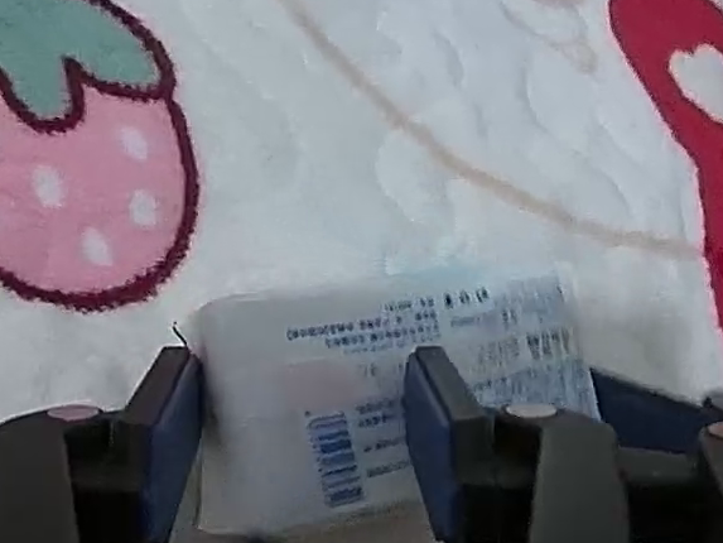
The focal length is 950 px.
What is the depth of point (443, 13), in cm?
25.2
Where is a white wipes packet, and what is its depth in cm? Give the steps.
Pixel: (304, 373)
Endpoints: (375, 281), (402, 503)
Size in the image = √((402 - 375)² + (503 - 281)²) = 224 px
Real size ≈ 3.9 cm
Depth = focal length × real size / size in the image = 950 × 3.9 / 224 = 16.5 cm
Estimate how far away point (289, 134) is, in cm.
21.2
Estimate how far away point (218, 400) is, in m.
0.147
